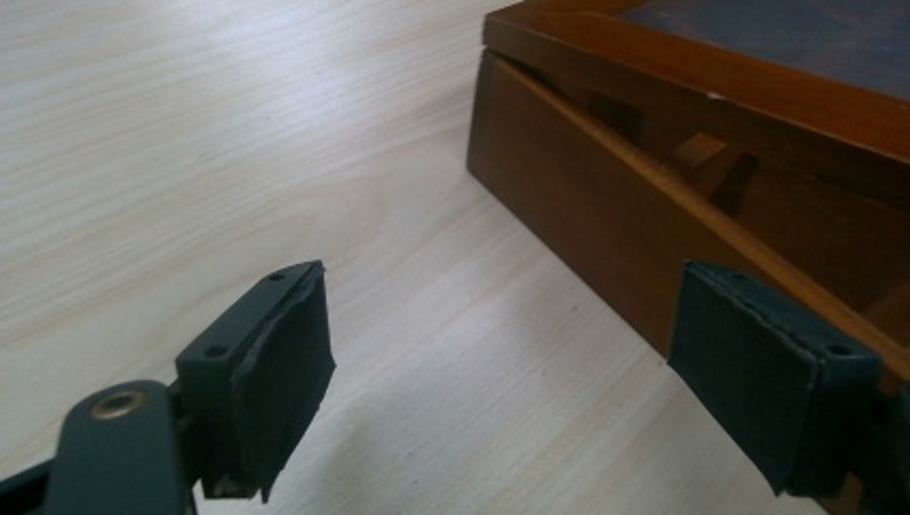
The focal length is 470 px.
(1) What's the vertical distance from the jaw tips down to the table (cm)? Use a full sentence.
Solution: The tool tip's height over the table is 3.8 cm.
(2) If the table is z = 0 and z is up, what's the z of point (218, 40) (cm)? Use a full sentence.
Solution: Point (218, 40) is 0.0 cm above the table.
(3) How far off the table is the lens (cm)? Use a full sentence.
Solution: The camera is 13.7 cm above the table.
